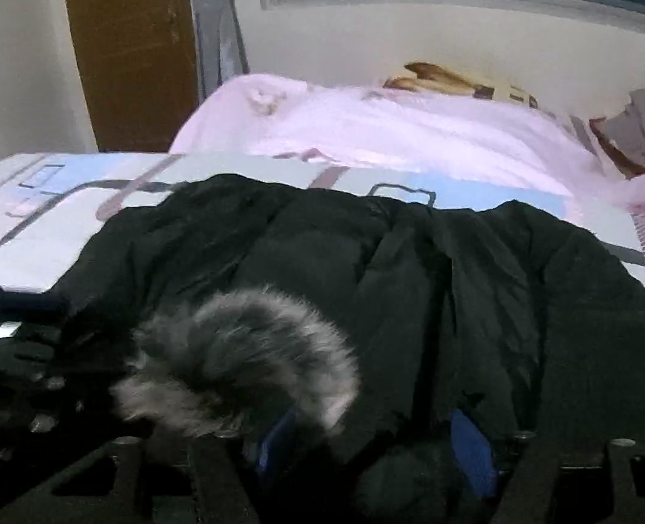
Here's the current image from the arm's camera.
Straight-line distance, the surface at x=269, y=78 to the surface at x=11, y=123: 165.7cm.
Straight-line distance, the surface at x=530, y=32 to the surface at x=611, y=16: 32.0cm.
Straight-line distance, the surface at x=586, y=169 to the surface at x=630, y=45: 110.9cm.
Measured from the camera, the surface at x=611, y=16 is 119.3cm away.
